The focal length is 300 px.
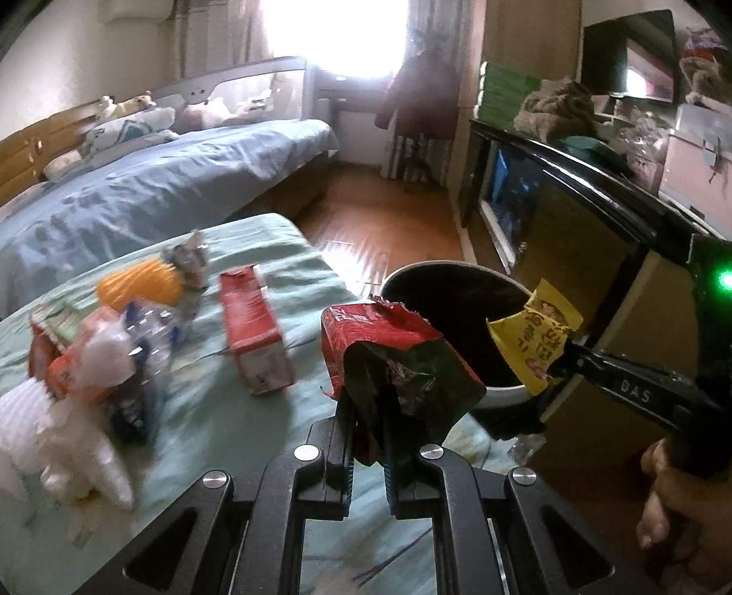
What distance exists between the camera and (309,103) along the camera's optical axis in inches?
55.99

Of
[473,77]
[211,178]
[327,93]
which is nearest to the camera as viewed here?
[211,178]

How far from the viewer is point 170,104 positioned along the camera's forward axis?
1356 mm

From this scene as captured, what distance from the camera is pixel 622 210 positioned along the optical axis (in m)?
0.30

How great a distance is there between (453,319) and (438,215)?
139.2 centimetres

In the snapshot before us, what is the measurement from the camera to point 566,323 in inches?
8.08

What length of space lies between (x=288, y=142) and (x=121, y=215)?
0.79 metres

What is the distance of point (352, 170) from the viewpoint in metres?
2.22

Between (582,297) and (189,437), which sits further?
(582,297)

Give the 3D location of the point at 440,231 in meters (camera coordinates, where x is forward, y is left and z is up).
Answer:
(1.494, -0.370, 0.332)

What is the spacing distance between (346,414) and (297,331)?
0.13m

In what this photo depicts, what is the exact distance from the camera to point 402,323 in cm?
12.0

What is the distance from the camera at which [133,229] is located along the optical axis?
16.24 inches

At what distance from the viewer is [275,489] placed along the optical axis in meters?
0.06

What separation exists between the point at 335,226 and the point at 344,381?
1.40 metres

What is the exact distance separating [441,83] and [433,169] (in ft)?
2.25

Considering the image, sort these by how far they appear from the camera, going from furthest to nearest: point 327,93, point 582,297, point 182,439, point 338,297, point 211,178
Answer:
point 327,93, point 211,178, point 582,297, point 338,297, point 182,439

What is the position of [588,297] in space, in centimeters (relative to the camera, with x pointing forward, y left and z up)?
(39.5, -34.9, 0.6)

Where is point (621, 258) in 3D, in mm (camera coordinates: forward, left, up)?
(312, -348, 61)

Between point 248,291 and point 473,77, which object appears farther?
point 473,77

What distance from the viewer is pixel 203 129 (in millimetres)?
1471

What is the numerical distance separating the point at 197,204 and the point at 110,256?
0.856 ft
